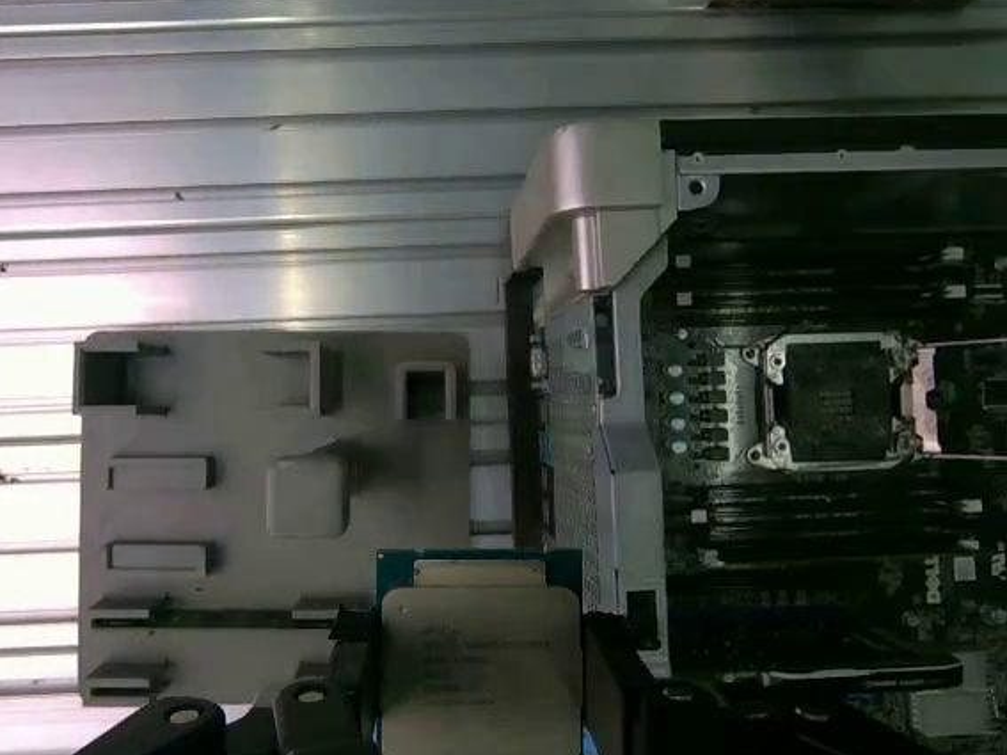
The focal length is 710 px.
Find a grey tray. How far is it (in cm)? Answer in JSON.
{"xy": [228, 469], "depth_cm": 39.4}
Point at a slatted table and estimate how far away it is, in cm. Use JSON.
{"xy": [192, 150], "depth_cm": 40.8}
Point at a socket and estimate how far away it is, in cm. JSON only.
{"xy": [840, 402], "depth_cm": 38.5}
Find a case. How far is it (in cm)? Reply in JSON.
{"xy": [583, 203], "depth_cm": 23.9}
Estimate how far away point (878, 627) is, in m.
0.356
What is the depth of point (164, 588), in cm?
39.1
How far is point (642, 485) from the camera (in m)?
0.233
